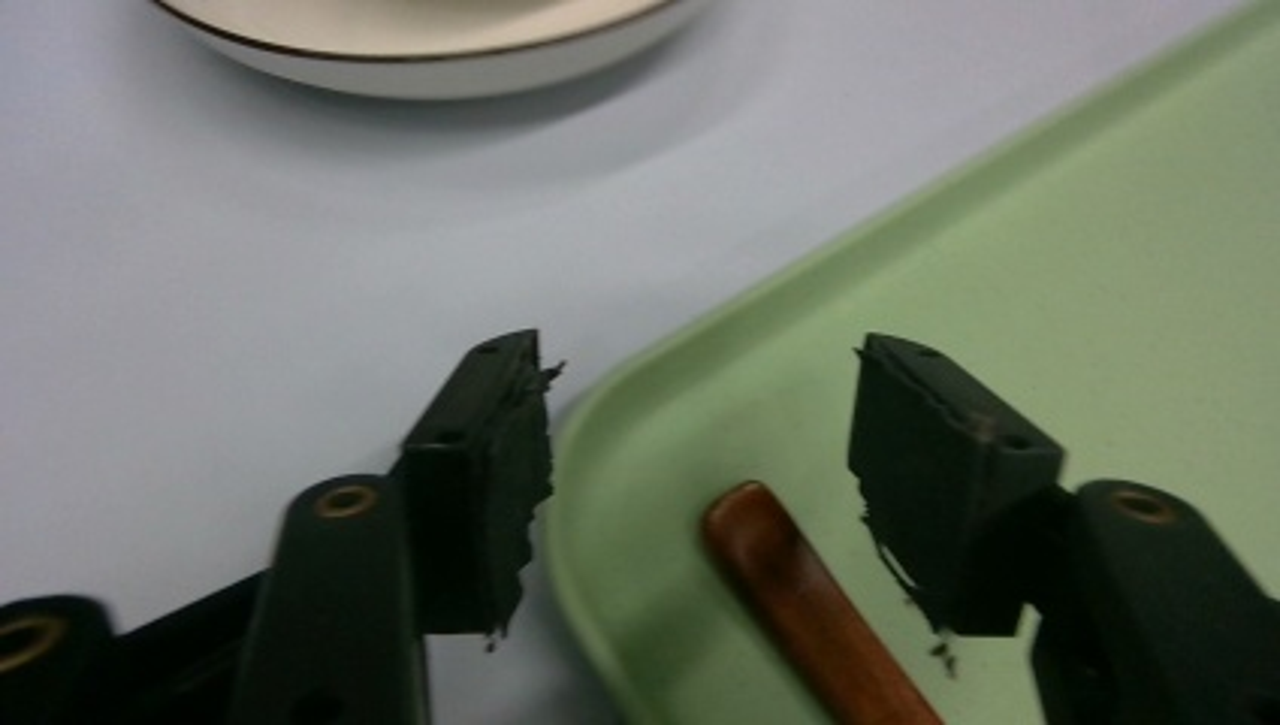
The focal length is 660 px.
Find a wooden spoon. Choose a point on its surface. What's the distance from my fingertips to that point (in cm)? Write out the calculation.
Where the fingertips would meet: pixel (696, 406), depth ~ 11.4 cm
Wooden spoon: pixel (810, 602), depth ~ 11.3 cm
Forward = object depth - fingertip depth = 11.3 - 11.4 = -0.1 cm
Right of the fingertips ~ 2.0 cm
Down from the fingertips ~ 3.4 cm
Straight-line distance = sqrt(forward**2 + right**2 + down**2) = sqrt((-0.1)**2 + 2.0**2 + 3.4**2) = 3.9 cm
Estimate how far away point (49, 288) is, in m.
0.147
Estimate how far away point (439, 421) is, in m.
0.075
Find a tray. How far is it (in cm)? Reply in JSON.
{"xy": [1088, 240], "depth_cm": 16.2}
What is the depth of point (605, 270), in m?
0.156
